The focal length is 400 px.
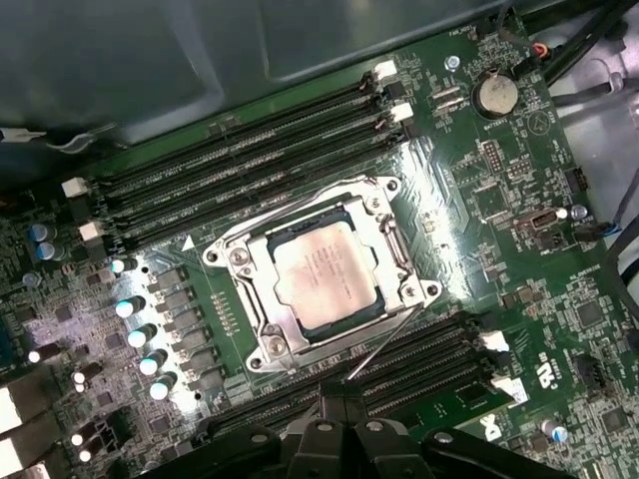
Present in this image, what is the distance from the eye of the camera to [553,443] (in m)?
0.204

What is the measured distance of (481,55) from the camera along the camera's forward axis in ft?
0.657

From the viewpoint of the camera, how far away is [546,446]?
0.204 m

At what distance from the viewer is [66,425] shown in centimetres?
18.5

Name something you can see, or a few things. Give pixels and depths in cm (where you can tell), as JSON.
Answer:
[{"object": "cpu cover", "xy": [394, 240], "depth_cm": 19.1}, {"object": "thin springy wire lever", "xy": [380, 346]}]

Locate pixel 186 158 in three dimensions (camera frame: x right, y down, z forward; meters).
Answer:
(-0.062, -0.040, 0.187)

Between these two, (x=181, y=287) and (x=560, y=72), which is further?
(x=560, y=72)

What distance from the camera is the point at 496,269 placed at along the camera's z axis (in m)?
0.200

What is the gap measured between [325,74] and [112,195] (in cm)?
11.7

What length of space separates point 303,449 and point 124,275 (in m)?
0.133

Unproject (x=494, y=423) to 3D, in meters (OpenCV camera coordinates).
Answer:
(0.091, 0.092, 0.201)

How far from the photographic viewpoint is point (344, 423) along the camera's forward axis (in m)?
0.118

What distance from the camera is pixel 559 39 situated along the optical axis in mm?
218

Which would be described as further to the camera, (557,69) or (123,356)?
(557,69)

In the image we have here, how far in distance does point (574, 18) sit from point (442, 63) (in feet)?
0.296

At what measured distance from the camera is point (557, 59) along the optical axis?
0.212 meters

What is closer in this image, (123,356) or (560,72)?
(123,356)

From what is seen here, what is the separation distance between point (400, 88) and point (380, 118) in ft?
0.052
